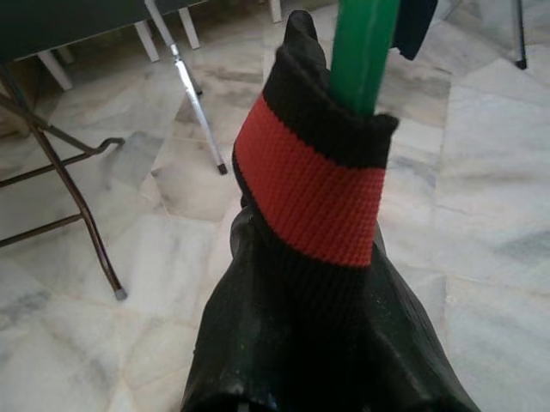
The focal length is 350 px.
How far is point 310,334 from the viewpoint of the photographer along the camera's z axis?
0.061m

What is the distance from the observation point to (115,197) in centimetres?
102.2

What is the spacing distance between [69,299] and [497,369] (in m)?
0.975

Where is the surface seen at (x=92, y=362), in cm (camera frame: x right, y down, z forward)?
(-41.2, 34.7, 77.8)

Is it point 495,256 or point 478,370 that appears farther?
point 495,256

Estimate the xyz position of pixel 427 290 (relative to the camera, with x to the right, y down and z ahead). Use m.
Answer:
(0.343, 0.182, 0.772)

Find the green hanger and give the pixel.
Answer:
(365, 47)

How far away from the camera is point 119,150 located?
1.153 m

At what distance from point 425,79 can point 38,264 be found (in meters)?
1.317

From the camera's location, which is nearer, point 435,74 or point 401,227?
point 401,227

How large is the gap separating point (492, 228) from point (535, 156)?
0.893ft

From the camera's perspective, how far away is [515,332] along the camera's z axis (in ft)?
2.291

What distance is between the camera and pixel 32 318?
0.854 m

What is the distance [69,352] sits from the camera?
0.797 meters

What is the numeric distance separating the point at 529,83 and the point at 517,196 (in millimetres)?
459

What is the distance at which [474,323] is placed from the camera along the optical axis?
0.724m

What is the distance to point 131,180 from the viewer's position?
1.056 meters
